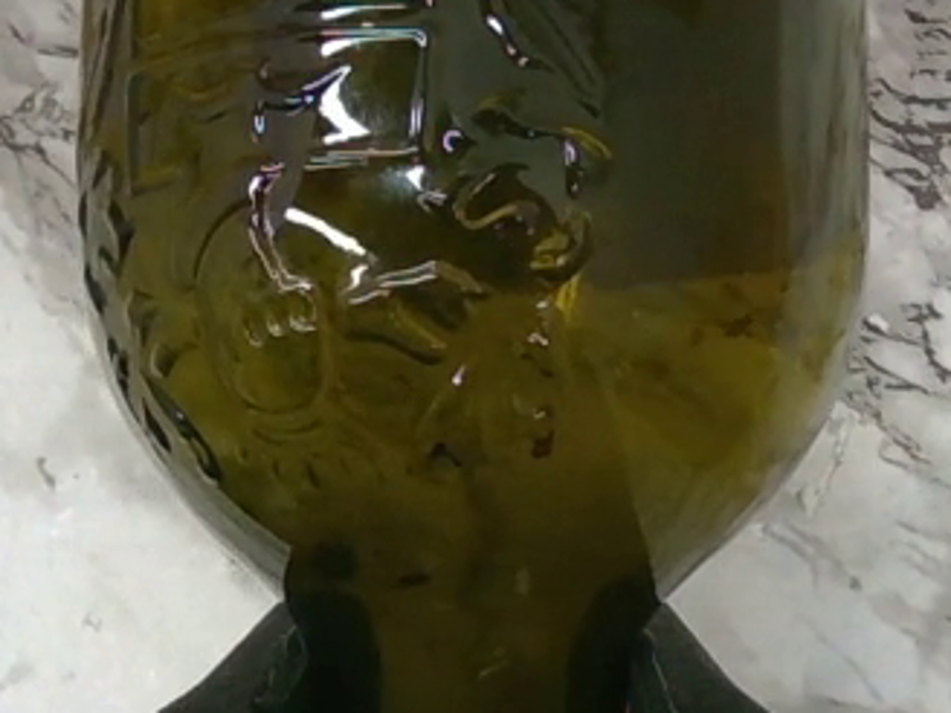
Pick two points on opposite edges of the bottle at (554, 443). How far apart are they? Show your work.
Real size ≈ 5.8 cm
Endpoints: (152, 443), (807, 443)
Size in the image = 807 - 152 = 655 px
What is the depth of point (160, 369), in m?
0.11
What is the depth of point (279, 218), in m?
0.10
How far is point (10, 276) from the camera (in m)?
0.23
